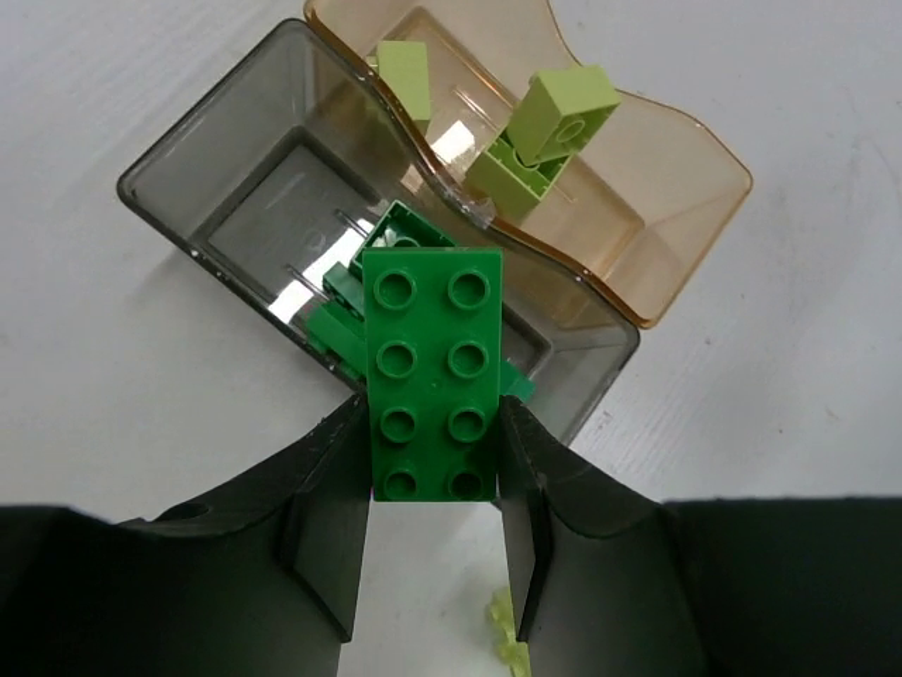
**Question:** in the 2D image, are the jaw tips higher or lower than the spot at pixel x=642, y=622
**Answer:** In the 2D image, the jaw tips appear higher than the spot at pixel x=642, y=622.

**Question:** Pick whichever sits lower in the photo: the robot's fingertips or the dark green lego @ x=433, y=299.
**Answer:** In the photo, the robot's fingertips appear lower than the dark green lego @ x=433, y=299.

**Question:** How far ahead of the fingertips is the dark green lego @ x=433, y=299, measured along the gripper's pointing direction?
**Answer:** The forward offset of the dark green lego @ x=433, y=299 from the gripper's fingertips along the gripper's pointing direction is 0.8 cm.

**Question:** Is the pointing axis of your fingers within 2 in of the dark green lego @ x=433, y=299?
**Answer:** Yes

